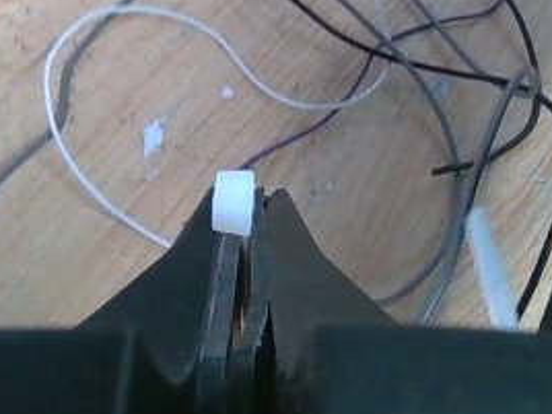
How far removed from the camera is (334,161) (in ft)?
0.973

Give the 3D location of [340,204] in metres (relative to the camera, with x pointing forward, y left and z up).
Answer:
(0.288, -0.023, 0.001)

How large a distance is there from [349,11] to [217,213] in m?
0.221

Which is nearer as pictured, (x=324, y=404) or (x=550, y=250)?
(x=324, y=404)

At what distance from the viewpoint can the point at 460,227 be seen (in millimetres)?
290

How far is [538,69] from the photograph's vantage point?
335 mm

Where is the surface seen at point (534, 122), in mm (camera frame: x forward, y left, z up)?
(320, -102, 34)

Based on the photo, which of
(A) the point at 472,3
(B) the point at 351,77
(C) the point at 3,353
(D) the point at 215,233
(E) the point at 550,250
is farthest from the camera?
(A) the point at 472,3

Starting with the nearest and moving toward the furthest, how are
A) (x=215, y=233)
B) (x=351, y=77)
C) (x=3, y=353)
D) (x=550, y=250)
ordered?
(x=3, y=353) < (x=215, y=233) < (x=550, y=250) < (x=351, y=77)

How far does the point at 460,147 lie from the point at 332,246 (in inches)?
2.70

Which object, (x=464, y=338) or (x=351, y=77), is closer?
(x=464, y=338)

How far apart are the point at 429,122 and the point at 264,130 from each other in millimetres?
65

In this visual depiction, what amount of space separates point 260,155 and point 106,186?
2.22 inches

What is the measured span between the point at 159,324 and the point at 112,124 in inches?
8.48

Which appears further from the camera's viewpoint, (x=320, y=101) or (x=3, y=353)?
(x=320, y=101)

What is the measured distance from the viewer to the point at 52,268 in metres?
0.259

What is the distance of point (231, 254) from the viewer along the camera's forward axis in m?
0.108

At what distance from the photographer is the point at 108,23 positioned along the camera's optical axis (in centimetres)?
31.4

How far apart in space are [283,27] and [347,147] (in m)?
0.062

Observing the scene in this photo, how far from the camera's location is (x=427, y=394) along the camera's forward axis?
0.034 meters

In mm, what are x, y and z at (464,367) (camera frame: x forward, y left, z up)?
(35, -8, -7)

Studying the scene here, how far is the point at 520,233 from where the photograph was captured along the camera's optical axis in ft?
0.959

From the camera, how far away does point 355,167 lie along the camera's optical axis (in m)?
0.296
